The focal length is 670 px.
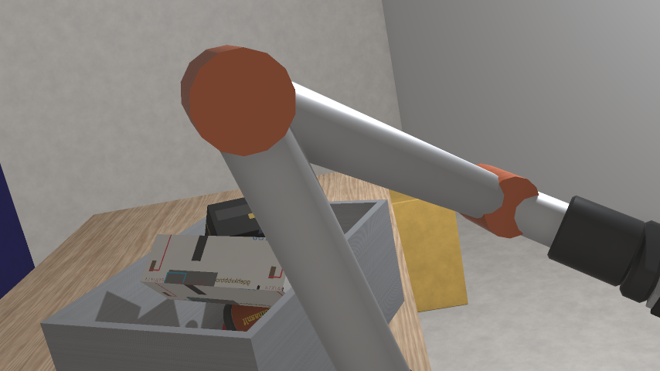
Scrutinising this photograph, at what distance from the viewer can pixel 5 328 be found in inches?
48.72

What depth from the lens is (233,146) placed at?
0.400 m

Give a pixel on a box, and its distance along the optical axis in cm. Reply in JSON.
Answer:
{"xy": [216, 270], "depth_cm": 82.5}

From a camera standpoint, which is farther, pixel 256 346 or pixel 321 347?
pixel 321 347

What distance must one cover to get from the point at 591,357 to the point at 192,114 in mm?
2031

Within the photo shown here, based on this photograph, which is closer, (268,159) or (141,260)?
(268,159)

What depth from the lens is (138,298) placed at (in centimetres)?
92.8

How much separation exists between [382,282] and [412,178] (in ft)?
1.460

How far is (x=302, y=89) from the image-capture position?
0.451 metres

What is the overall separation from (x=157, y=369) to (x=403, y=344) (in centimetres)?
34.9

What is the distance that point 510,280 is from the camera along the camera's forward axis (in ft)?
8.882

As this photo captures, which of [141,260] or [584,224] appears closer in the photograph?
[584,224]

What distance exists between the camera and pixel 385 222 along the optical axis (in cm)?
98.9

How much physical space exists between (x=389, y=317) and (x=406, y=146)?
50.7 centimetres

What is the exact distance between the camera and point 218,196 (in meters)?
1.847

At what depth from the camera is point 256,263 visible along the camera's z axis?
0.806 m

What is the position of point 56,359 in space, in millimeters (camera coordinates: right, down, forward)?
(-330, 210, 804)

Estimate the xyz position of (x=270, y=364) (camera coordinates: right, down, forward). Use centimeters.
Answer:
(-6.1, 18.6, 69.1)
